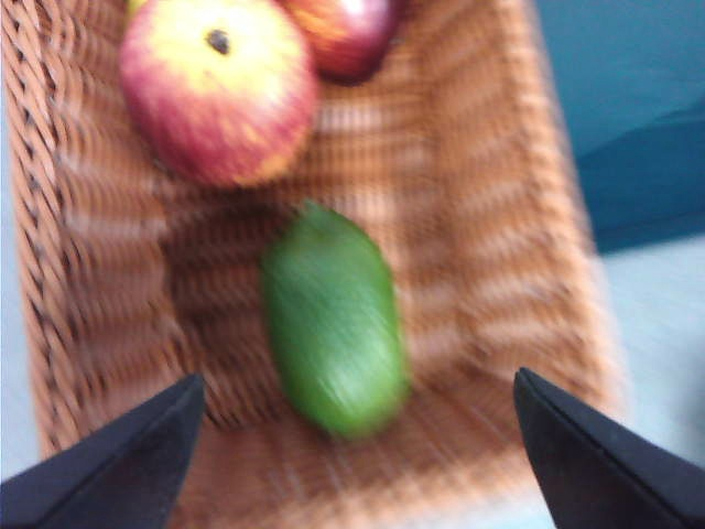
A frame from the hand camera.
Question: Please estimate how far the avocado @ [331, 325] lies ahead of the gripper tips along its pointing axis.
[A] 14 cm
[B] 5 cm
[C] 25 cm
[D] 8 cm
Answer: B

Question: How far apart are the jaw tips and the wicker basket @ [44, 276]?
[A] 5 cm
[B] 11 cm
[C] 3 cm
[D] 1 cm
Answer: B

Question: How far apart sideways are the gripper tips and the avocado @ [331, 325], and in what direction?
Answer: 1 cm to the left

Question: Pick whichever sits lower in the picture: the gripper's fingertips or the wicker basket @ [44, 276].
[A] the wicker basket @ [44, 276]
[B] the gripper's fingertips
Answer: B

